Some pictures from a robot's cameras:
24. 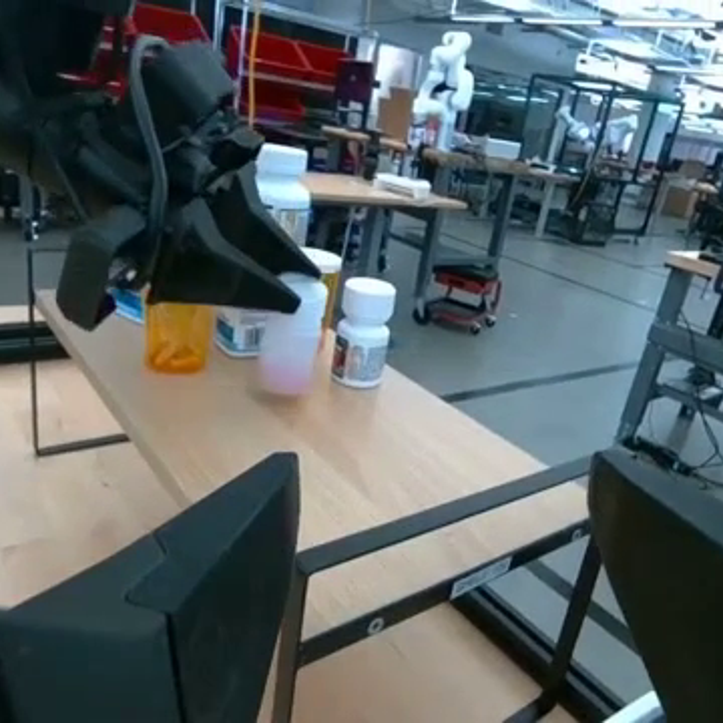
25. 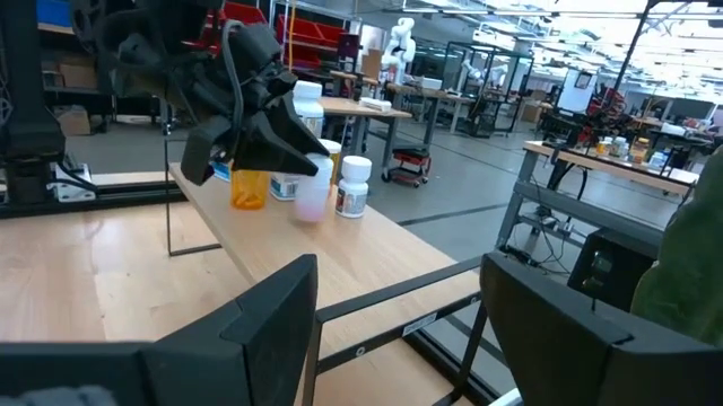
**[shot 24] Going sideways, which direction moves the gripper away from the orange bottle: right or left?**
right

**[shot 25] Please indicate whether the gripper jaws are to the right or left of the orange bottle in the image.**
right

